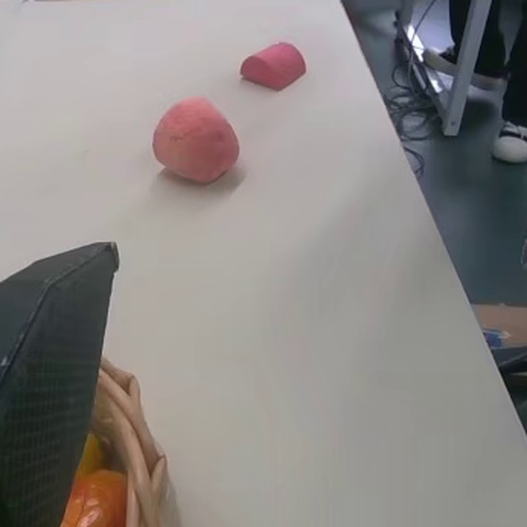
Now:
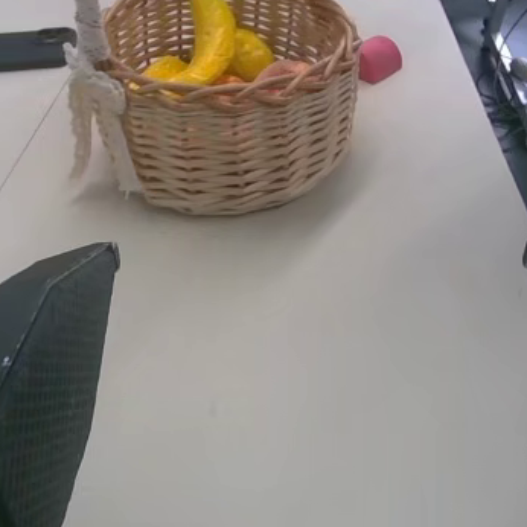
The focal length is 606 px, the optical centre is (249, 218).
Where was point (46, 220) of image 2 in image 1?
out of view
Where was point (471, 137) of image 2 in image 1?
[374, 138]
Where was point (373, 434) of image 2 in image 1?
[286, 449]
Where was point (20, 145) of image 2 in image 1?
out of view
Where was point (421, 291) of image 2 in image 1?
[329, 298]
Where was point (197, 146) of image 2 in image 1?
moved
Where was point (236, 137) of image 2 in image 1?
moved
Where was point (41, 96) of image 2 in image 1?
out of view
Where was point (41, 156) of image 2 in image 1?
out of view
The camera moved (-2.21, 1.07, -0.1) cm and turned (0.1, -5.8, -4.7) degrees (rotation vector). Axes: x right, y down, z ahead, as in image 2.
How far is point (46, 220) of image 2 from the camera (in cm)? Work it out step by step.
Match in image 1: out of view, so can't triangulate
Estimated depth ≈ 42.9 cm
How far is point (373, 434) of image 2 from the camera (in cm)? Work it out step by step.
Match in image 1: (286, 449)
Lens distortion: small
With the camera's turn undone = (286, 449) rotated by (-0.1, 5.8, 4.7) degrees = (329, 457)
Parallax in x = 329 - 373 = -44 px
Pixels from centre = 329 - 249 = 80 px
Depth = (focal length × move right - pixels from centre × move ahead) / parallax = (606 × (-2.21) - 80 × (-0.1)) / (-44) = (-1339.26 - (-8)) / (-44) = -1331.26 / (-44) = 30.3 cm
